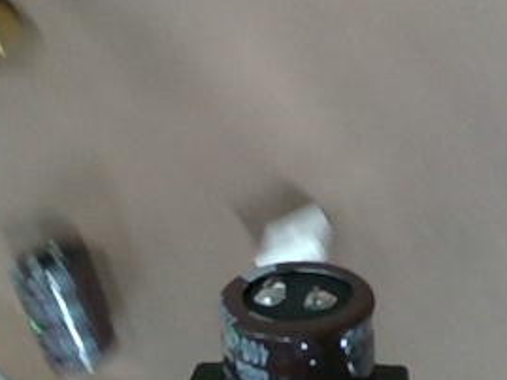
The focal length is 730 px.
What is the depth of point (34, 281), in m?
0.28
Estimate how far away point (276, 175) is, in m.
0.29
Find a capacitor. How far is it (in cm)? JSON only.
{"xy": [57, 279], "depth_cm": 28.5}
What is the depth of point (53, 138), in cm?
28.4
